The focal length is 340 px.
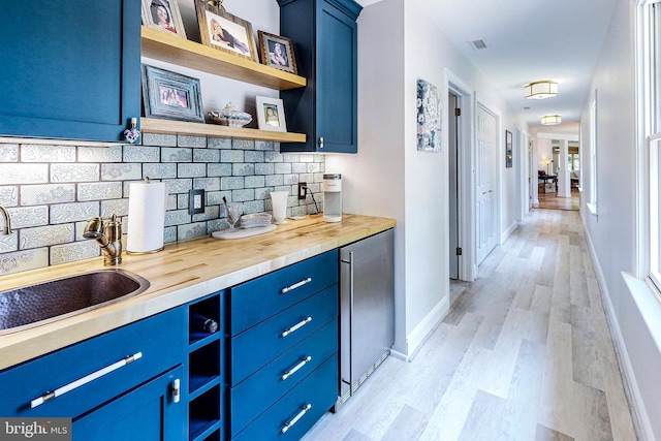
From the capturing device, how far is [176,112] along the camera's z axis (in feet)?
5.08

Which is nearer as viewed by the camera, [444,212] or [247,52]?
[247,52]

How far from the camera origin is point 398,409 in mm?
1849

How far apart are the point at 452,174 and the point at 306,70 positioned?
2.38m

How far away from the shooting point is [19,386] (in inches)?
28.8

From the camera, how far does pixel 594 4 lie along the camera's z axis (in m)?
2.55

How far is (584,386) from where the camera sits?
6.60 ft

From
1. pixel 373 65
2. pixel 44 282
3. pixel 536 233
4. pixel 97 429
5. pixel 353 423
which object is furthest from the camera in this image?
pixel 536 233

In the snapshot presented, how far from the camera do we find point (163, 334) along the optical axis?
100 cm

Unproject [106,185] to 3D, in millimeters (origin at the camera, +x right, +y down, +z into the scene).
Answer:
(-941, -148, 1439)

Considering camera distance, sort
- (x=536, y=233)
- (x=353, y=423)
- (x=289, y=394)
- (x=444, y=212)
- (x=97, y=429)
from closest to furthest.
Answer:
1. (x=97, y=429)
2. (x=289, y=394)
3. (x=353, y=423)
4. (x=444, y=212)
5. (x=536, y=233)

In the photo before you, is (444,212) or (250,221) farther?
(444,212)

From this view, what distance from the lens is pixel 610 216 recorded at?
9.98 ft

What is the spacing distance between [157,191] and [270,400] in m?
0.98

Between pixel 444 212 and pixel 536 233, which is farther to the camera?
pixel 536 233

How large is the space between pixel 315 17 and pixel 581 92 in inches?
221

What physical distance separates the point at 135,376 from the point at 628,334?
2.61m

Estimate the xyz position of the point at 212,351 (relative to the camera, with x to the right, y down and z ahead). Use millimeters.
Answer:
(-411, 456, 1188)

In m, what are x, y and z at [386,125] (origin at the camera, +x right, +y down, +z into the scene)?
(0.38, -0.64, 2.32)

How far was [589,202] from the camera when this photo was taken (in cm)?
579

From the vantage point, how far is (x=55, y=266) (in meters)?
1.29

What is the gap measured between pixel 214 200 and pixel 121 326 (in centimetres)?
104

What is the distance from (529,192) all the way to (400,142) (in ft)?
31.7
